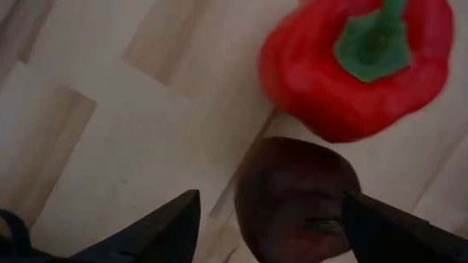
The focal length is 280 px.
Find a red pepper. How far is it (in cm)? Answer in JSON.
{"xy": [358, 63], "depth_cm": 10.4}
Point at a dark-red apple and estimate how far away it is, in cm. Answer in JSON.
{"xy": [293, 208], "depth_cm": 11.3}
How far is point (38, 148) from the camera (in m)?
0.16
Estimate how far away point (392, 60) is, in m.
0.10
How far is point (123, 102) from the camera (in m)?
0.16
